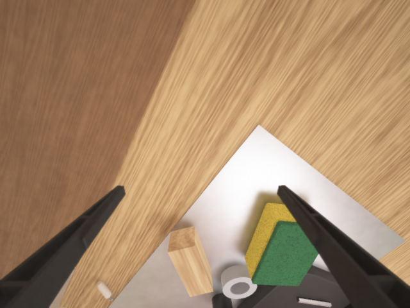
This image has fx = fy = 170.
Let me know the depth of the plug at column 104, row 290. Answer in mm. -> 263
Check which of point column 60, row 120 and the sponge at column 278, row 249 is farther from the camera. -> point column 60, row 120
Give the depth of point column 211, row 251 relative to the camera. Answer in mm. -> 255
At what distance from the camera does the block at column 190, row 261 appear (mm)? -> 214
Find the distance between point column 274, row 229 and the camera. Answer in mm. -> 198
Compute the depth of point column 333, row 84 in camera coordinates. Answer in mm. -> 175
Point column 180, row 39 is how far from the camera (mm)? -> 151
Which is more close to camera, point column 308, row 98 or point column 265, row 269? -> point column 308, row 98
